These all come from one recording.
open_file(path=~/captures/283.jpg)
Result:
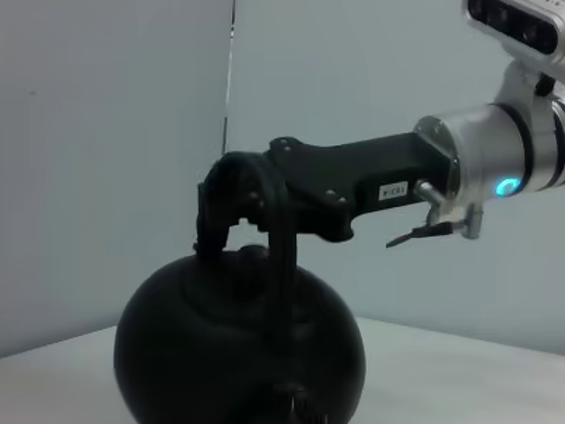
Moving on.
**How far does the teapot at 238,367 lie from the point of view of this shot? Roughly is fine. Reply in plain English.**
Relative to the camera, the teapot at 238,367 sits at a depth of 383 mm.

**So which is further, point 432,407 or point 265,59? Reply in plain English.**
Of point 432,407 and point 265,59, the one sitting further away is point 265,59.

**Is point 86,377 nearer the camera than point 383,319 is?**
Yes.

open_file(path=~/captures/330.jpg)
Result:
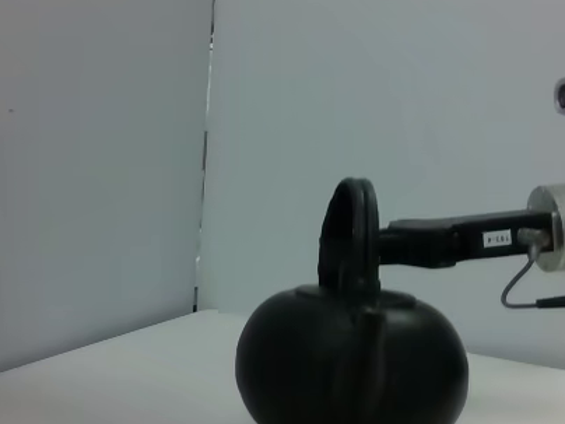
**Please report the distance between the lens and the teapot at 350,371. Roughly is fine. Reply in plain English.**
Judging by eye, the teapot at 350,371 is 426 mm from the camera.

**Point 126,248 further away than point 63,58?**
Yes.

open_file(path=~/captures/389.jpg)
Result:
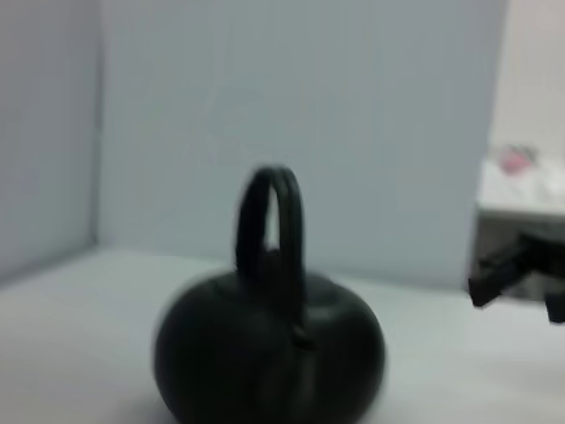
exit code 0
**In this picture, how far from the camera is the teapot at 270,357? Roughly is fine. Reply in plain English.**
The picture puts the teapot at 270,357 at a depth of 422 mm.

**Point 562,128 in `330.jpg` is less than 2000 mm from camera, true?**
Yes.

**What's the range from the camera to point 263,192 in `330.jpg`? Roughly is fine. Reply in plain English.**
The range from the camera to point 263,192 in `330.jpg` is 939 mm.

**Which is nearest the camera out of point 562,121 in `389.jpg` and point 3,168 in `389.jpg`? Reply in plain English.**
Of point 562,121 in `389.jpg` and point 3,168 in `389.jpg`, the camera is closer to point 3,168 in `389.jpg`.

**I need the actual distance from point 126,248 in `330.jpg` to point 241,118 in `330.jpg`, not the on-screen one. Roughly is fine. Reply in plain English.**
The real-world distance between point 126,248 in `330.jpg` and point 241,118 in `330.jpg` is approximately 211 mm.

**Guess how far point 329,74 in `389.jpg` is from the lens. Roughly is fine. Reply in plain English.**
Point 329,74 in `389.jpg` appears at a camera distance of 848 mm.

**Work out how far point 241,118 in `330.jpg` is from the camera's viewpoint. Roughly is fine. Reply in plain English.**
The z-distance from the camera to point 241,118 in `330.jpg` is 942 mm.

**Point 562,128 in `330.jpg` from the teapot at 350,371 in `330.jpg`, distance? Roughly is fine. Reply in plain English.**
The actual distance between point 562,128 in `330.jpg` and the teapot at 350,371 in `330.jpg` is close to 489 mm.

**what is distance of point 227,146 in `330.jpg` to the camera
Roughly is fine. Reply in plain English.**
Relative to the camera, point 227,146 in `330.jpg` sits at a depth of 951 mm.

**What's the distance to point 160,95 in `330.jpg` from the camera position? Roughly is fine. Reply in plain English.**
The range from the camera to point 160,95 in `330.jpg` is 855 mm.

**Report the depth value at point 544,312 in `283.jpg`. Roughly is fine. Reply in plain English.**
The scene depth at point 544,312 in `283.jpg` is 855 mm.

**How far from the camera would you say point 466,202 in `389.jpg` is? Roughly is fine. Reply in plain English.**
Measured from the camera, point 466,202 in `389.jpg` is 844 mm away.

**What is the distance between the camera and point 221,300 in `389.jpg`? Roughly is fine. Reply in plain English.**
Looking through the camera, point 221,300 in `389.jpg` is about 457 mm away.

